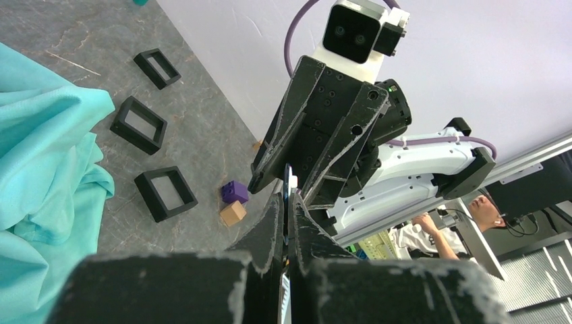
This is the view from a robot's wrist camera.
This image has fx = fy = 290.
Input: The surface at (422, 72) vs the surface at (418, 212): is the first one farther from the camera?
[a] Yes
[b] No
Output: [b] No
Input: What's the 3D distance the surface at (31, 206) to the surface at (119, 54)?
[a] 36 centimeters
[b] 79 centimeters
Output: [a] 36 centimeters
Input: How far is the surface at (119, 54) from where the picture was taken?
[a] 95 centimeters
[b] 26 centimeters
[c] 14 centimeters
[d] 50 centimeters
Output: [d] 50 centimeters
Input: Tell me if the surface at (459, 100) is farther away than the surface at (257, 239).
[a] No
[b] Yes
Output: [b] Yes
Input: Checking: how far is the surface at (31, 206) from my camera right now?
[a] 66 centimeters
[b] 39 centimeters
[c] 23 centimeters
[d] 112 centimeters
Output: [c] 23 centimeters
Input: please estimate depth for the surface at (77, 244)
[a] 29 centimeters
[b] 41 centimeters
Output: [a] 29 centimeters
